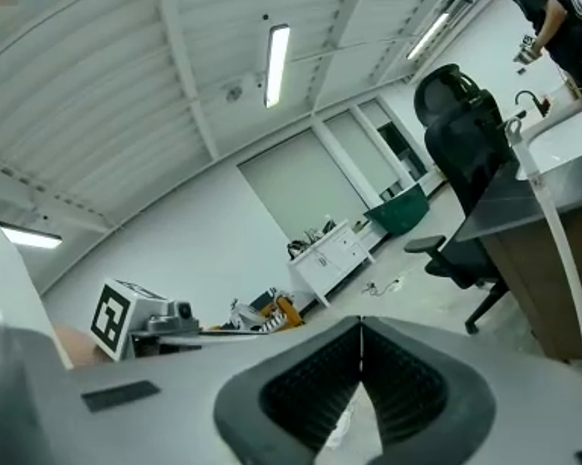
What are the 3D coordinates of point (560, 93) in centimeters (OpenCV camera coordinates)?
(375.0, -199.8, 142.0)

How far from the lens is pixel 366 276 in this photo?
3021 mm

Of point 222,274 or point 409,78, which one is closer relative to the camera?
point 222,274

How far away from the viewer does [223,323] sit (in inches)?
128.69

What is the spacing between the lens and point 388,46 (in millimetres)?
2879

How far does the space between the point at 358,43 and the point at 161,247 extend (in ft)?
13.227

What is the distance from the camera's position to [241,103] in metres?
2.770

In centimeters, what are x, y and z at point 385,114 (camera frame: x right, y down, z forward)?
(178.6, -237.0, 390.2)

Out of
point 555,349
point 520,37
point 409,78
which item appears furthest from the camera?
point 409,78

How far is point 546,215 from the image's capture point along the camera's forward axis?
0.202 meters

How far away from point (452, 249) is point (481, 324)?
47.2 cm

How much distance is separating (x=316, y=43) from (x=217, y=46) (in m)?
1.305

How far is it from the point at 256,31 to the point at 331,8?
0.926 meters

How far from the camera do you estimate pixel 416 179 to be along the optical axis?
12.322ft

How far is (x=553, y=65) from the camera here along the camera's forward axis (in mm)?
1473

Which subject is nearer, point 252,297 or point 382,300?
point 382,300

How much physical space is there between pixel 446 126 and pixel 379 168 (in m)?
3.647

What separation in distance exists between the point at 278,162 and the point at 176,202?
1658 millimetres

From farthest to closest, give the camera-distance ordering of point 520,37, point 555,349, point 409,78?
point 409,78 → point 520,37 → point 555,349

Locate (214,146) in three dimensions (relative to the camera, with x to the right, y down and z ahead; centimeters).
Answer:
(-105.8, -110.7, 300.7)

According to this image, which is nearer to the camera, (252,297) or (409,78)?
(252,297)

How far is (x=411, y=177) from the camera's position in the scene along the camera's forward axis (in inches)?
147.05

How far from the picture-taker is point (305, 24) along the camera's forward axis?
1971mm
